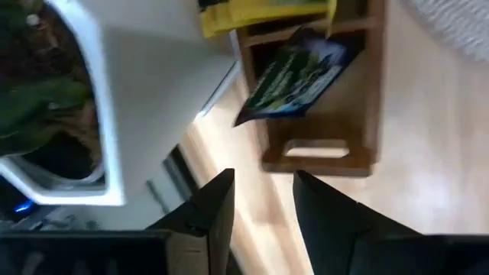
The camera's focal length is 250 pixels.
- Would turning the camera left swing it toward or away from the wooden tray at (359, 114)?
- away from
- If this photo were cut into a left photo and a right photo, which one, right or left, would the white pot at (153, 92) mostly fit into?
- left
